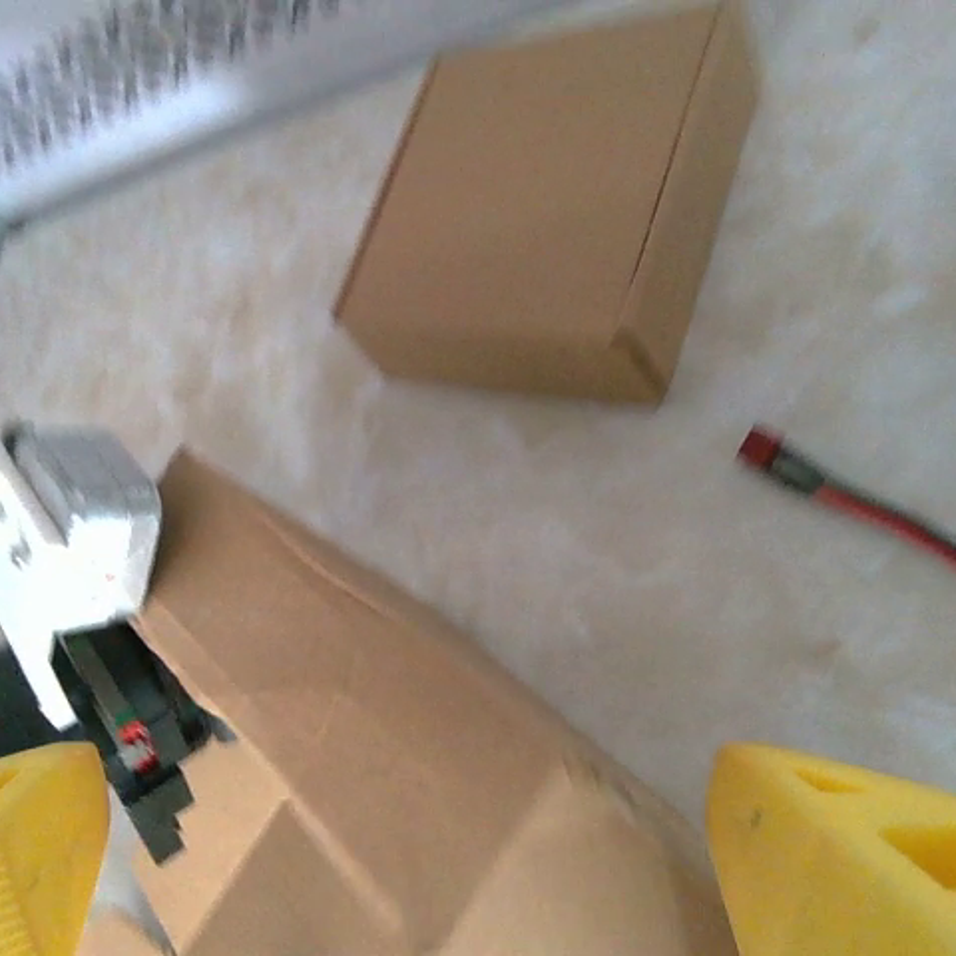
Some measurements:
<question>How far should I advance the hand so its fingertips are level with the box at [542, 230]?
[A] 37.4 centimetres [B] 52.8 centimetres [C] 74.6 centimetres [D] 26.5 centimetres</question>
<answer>D</answer>
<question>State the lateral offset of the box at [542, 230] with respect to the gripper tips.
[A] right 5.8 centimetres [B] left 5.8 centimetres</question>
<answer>A</answer>
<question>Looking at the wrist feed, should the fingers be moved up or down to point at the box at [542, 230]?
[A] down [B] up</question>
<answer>B</answer>
